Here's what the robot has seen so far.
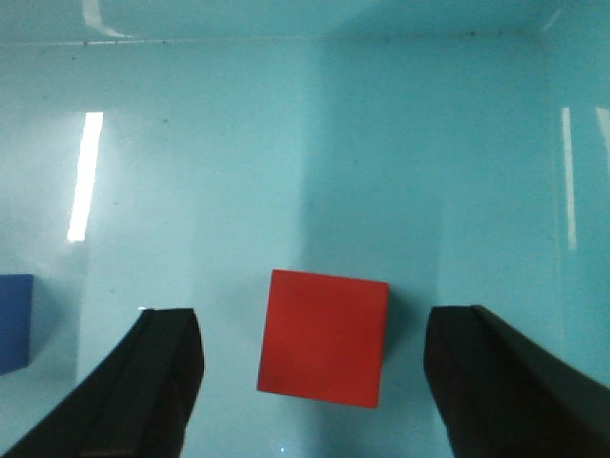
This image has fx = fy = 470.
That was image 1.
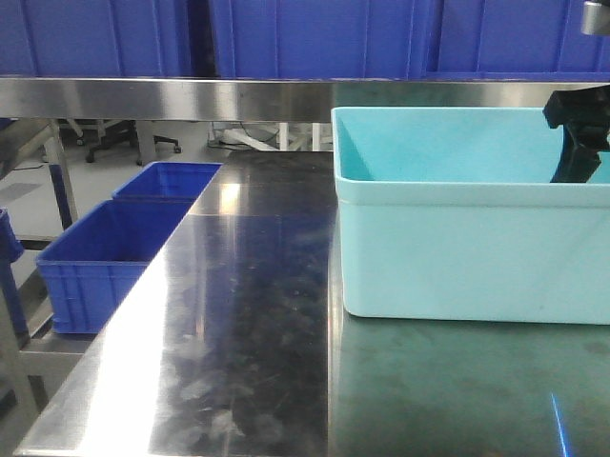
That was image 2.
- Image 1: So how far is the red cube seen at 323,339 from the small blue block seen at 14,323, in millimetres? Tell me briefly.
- About 117mm apart.
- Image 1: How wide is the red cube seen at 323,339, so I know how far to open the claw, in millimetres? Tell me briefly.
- Around 35mm across.
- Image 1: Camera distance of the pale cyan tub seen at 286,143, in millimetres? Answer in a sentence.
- It's 183mm away.
